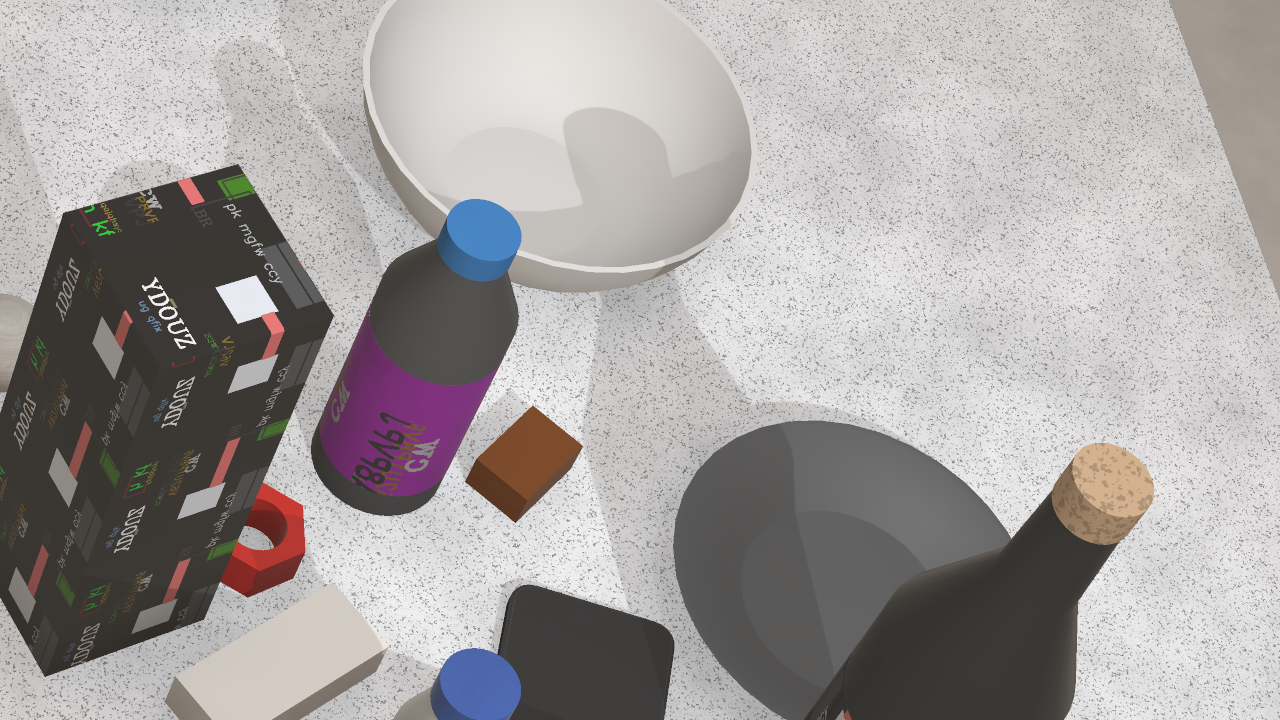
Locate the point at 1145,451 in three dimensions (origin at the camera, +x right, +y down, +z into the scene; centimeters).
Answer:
(23.3, 4.2, 158.7)

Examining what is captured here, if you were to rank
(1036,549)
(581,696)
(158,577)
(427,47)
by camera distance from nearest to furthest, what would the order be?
(1036,549)
(158,577)
(581,696)
(427,47)

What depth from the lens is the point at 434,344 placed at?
4.394 ft

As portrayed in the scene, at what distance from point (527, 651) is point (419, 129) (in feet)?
0.885

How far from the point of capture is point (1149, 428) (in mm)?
1596

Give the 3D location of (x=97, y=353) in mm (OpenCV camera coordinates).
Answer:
(-190, -2, 1210)

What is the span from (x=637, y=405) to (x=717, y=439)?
38 mm

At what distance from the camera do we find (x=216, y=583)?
134.5 centimetres

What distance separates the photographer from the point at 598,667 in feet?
4.614

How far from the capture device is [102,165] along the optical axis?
1.487 meters

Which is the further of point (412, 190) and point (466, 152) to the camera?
point (466, 152)

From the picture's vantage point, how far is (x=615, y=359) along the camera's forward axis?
1.516m

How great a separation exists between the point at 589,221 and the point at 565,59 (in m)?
0.081

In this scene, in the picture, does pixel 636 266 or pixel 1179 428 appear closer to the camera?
pixel 636 266

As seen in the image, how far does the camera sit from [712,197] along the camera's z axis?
1.538 metres

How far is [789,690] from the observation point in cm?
142.7

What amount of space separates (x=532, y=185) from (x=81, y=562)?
1.179 feet

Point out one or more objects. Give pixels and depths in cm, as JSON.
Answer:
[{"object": "block", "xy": [283, 664], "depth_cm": 134.5}, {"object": "box", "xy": [147, 411], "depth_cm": 119.5}]
